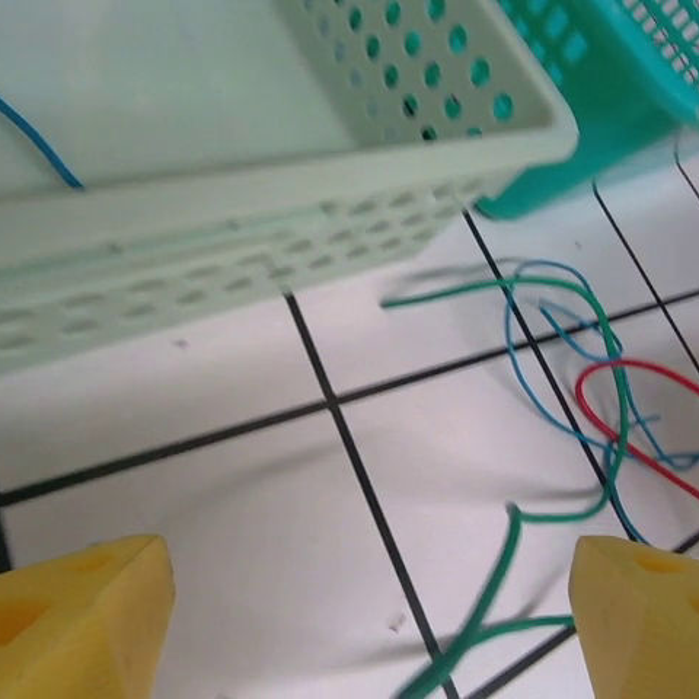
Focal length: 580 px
[request] quick one: does the white basket at (x=243, y=139) have to move left or right to line up with the gripper?
[reply] Right
[request] Should the gripper translate right or left in the image frame to decrease separation from the teal basket at (x=645, y=69)?
[reply] Right
[request] Is the gripper's fingertip position past the white basket at (x=243, y=139) after moving 0.12m forward? Reply YES or NO.
[reply] NO
